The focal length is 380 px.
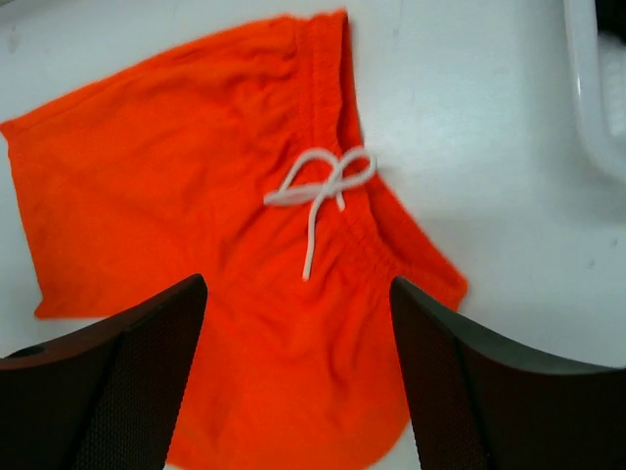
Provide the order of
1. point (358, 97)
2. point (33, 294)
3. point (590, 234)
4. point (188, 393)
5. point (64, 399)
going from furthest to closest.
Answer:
point (33, 294), point (188, 393), point (358, 97), point (590, 234), point (64, 399)

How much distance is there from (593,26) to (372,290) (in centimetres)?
24.2

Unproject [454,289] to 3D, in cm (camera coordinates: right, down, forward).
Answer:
(12.1, 4.1, 33.1)

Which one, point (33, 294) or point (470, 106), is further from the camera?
point (33, 294)

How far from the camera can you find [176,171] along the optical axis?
422 mm

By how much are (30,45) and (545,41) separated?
1.961 ft

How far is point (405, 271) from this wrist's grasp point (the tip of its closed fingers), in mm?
218

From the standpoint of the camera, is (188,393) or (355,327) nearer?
(355,327)

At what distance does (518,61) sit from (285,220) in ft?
0.80

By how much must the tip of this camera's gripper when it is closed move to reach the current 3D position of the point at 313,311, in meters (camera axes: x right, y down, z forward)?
(0.005, 0.052, 0.227)

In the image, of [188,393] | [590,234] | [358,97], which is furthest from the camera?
[188,393]

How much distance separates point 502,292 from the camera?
32.6cm

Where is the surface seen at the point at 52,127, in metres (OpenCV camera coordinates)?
(-0.338, -0.146, 0.487)

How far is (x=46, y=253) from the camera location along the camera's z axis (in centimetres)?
50.4

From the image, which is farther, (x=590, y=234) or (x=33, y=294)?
(x=33, y=294)

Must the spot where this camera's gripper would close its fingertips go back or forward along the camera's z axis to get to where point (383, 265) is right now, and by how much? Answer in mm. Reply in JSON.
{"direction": "forward", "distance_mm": 197}

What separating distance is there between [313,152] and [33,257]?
0.42 meters

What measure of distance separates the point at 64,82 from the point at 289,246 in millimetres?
370

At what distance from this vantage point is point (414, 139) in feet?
1.12

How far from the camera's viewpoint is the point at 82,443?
2.82 inches

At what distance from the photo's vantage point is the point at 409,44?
340 millimetres

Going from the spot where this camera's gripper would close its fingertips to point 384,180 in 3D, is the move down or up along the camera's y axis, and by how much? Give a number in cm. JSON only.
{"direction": "up", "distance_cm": 7.3}

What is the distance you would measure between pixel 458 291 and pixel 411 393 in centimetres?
22.9

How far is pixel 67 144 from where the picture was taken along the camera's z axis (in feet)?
1.58

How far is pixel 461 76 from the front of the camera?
328 millimetres

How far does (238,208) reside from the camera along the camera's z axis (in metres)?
0.40

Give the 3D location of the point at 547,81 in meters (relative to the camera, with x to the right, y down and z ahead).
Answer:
(0.188, -0.129, 0.307)
